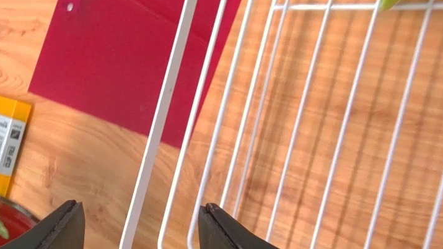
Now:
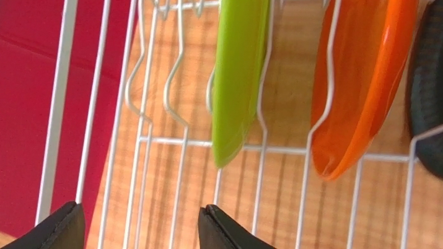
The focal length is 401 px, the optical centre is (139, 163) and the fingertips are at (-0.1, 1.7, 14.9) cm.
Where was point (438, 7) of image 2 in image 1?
out of view
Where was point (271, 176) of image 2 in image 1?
[427, 49]
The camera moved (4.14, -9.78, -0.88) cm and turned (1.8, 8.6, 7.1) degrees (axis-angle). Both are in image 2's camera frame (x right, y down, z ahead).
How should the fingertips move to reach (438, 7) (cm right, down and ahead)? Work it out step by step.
Same point in image 1: out of view, so can't triangulate
Estimated depth ≈ 21.7 cm
Right of the camera ≈ 16.4 cm
Down from the camera ≈ -8.6 cm
From the fingertips = (right, down, depth) − fingertips = (16.4, -8.6, 21.7) − (-0.1, 1.7, 14.9) = (16.5, -10.3, 6.8) cm
If I closed now, would that point be between the fingertips? no
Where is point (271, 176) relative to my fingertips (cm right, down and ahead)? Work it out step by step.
Same point in image 1: (427, 49)
Lens distortion: small
Corrected for the turn = (427, 49) rotated by (-1.8, -8.6, -7.1) degrees = (329, 44)
Parallax in y = 44 − 176 = -132 px
Pixels from centre = 44 − 163 = -119 px
Depth = (focal length × move down − pixels from centre × move ahead) ÷ parallax = (401 × (-9.78) − (-119) × (-0.88)) ÷ (-132) = (-3921.78 − 104.72) ÷ (-132) = -4026.5 ÷ (-132) = 30.5 cm
Right of the camera = (x − centre x) × depth ÷ focal length = (271 − 139) × 30.5 ÷ 401 = 10.0 cm
Down from the camera = (y − centre y) × depth ÷ focal length = (176 − 163) × 30.5 ÷ 401 = 1.0 cm
From the fingertips = (right, down, depth) − fingertips = (10.0, 1.0, 30.5) − (-0.1, 1.7, 14.9) = (10.1, -0.7, 15.6) cm
If I closed now, would that point be between the fingertips? no
